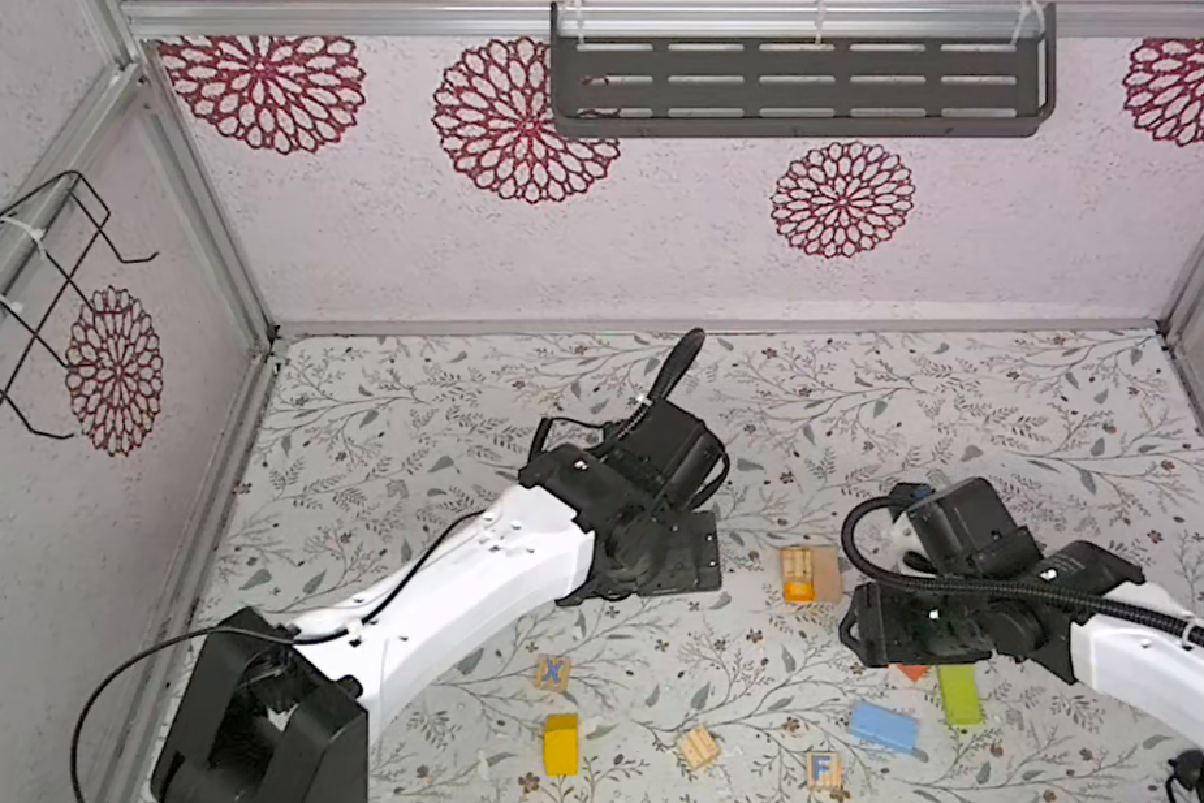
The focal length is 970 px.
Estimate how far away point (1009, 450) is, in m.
1.121
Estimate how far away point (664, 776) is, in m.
0.883
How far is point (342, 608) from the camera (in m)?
0.497
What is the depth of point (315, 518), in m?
1.063
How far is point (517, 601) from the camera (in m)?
0.559
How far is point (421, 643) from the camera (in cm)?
49.4
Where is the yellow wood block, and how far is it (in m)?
(561, 735), 0.884 m
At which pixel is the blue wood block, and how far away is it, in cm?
(870, 722), 90.2 cm
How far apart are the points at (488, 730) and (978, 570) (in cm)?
49.1
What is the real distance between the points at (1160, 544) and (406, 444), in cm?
84.3
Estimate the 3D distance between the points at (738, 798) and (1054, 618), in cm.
39.2
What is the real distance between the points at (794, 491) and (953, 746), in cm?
31.4
